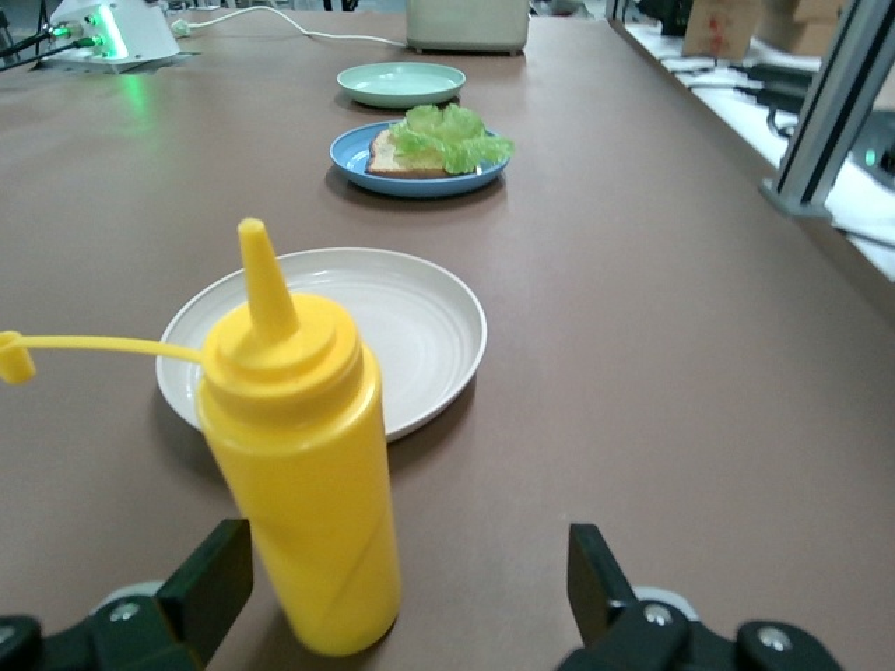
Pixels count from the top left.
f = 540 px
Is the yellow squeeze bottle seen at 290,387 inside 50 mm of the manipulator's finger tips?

Nope.

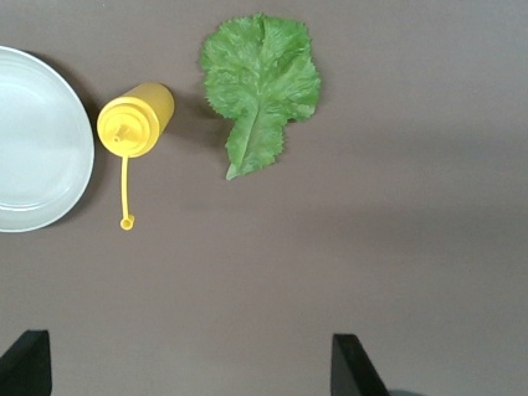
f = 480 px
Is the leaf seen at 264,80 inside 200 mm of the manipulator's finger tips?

Nope.

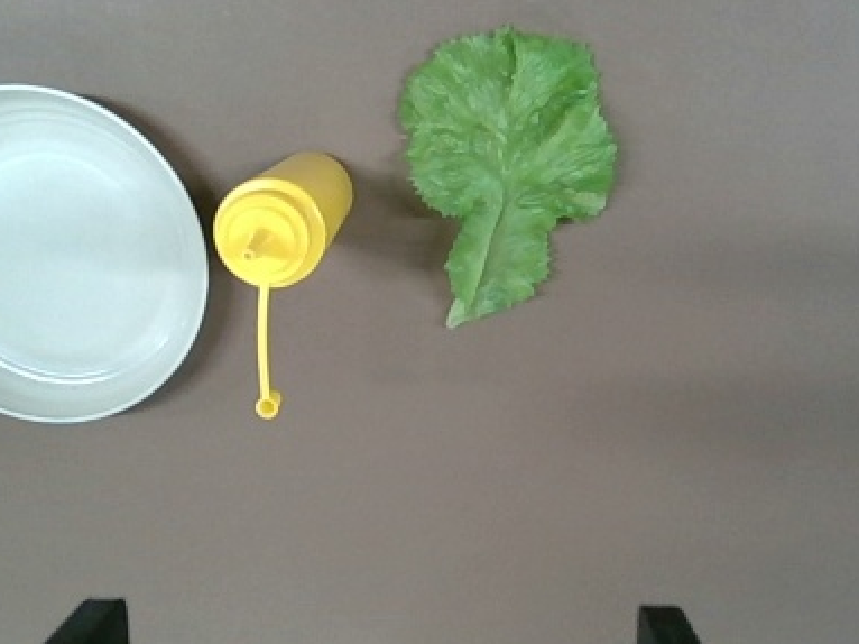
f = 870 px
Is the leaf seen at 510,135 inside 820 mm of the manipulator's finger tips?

Yep.

